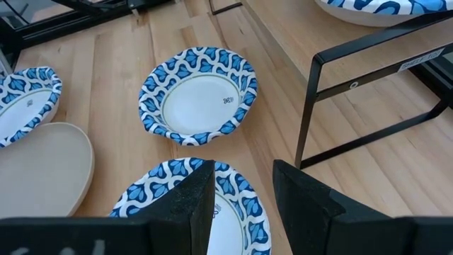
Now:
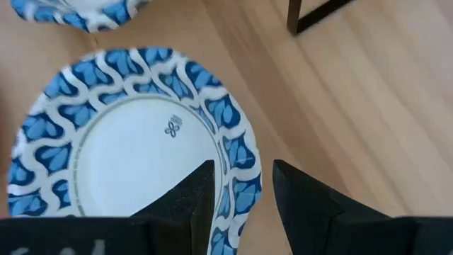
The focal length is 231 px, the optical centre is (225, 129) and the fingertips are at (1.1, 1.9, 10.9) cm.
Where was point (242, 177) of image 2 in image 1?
[259, 248]
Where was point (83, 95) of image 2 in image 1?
[167, 179]
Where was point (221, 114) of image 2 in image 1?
[251, 207]
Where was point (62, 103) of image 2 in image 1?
[154, 181]
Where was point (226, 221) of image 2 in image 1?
out of view
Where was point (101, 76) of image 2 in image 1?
[183, 170]
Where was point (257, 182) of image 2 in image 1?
[268, 252]
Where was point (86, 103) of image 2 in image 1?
[165, 184]
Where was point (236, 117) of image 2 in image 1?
[260, 211]
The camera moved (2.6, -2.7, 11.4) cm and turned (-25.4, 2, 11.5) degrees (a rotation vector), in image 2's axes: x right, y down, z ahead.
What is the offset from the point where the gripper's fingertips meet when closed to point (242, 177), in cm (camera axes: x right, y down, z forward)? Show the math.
In image 1: (259, 248)
Lens distortion: small
Corrected for the turn = (259, 248) rotated by (25.4, -2, -11.5) degrees = (258, 130)
Disparity in y = 130 - 177 = -47 px
Pixels from centre = 130 - 129 = 1 px
Depth = (focal length · move down - pixels from centre · move ahead) / disparity = (231 · (-2.7) - 1 · 11.4) / (-47) = (-623.7 - 11.4) / (-47) = -635.1 / (-47) = 13.5 cm
Right of the camera = (x - centre x) · depth / focal length = (242 - 225) · 13.5 / 231 = 1.0 cm
Down from the camera = (y - centre y) · depth / focal length = (177 - 129) · 13.5 / 231 = 2.8 cm
Offset = (right, down, depth) - fingertips = (1.0, 2.8, 13.5) - (1.1, 1.9, 10.9) = (-0.1, 0.9, 2.6) cm
If I closed now, would that point be between the fingertips? no
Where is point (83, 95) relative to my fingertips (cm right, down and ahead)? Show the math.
In image 1: (167, 179)
Lens distortion: small
Corrected for the turn = (167, 179) rotated by (25.4, -2, -11.5) degrees = (160, 87)
Disparity in x = 160 - 83 = 77 px
Pixels from centre = 160 - 225 = -65 px
Depth = (focal length · move right - pixels from centre · move ahead) / disparity = (231 · 2.6 - (-65) · 11.4) / 77 = (600.6 - (-741)) / 77 = 1341.6 / 77 = 17.4 cm
Right of the camera = (x - centre x) · depth / focal length = (83 - 225) · 17.4 / 231 = -10.7 cm
Down from the camera = (y - centre y) · depth / focal length = (95 - 129) · 17.4 / 231 = -2.6 cm
Offset = (right, down, depth) - fingertips = (-10.7, -2.6, 17.4) - (1.1, 1.9, 10.9) = (-11.8, -4.5, 6.5) cm
If I closed now, would that point be between the fingertips? no
